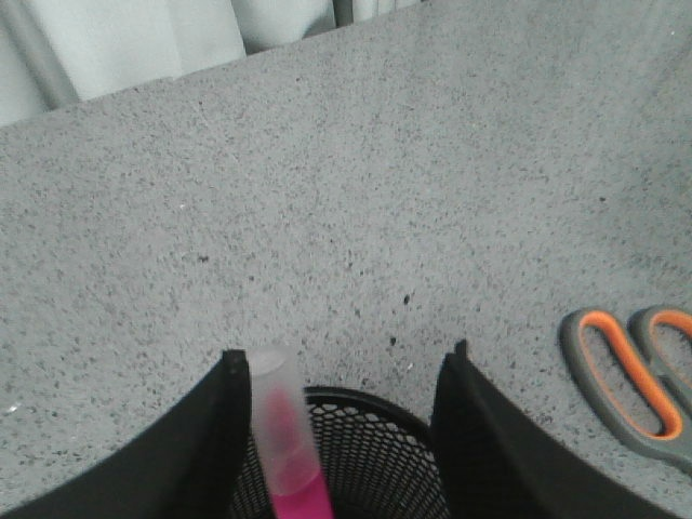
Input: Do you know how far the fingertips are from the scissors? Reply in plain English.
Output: approx 8.0 inches
